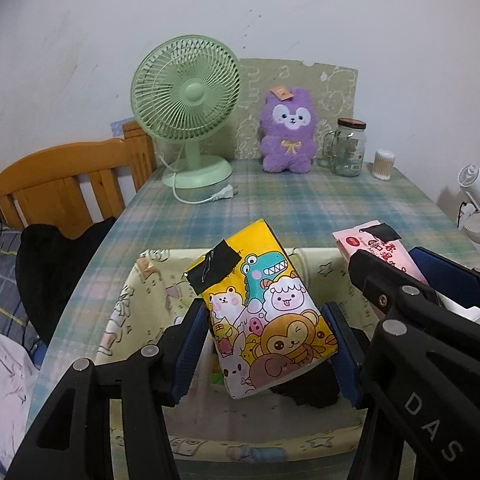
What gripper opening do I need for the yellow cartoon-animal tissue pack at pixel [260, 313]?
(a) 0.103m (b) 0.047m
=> (b) 0.047m
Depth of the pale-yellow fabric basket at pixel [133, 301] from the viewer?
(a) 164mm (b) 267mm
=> (a) 164mm
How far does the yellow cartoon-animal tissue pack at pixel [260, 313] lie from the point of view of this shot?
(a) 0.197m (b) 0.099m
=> (b) 0.099m
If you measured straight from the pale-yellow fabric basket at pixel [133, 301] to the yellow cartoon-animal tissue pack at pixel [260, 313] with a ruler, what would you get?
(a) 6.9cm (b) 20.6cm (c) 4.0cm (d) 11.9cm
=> (d) 11.9cm
